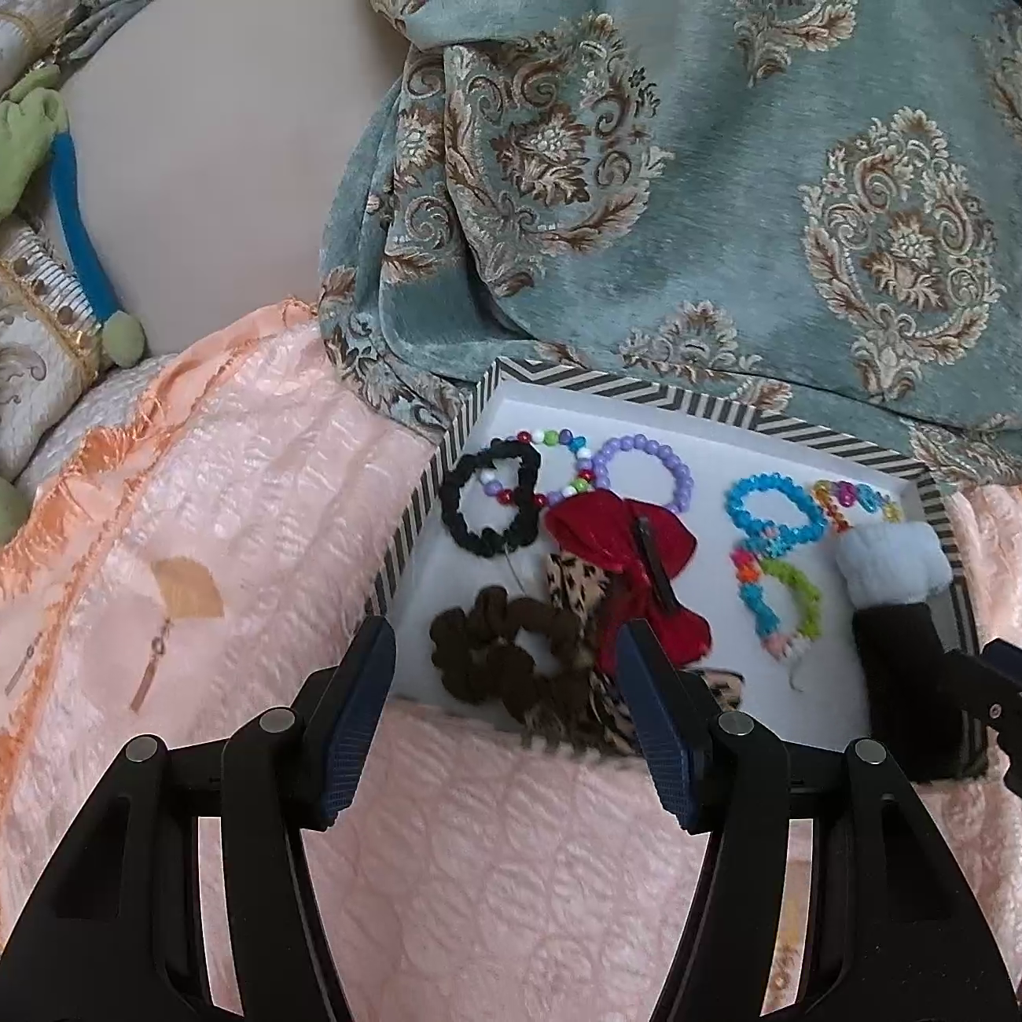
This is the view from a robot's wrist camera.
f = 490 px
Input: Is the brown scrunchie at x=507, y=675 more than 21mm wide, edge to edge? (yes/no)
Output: Yes
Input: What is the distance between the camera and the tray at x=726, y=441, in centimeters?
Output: About 30.2cm
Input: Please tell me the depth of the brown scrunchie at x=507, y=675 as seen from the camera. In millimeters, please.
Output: About 194mm
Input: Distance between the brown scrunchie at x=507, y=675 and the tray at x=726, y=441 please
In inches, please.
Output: About 8.6in
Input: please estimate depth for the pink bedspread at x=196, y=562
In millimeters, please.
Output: About 259mm
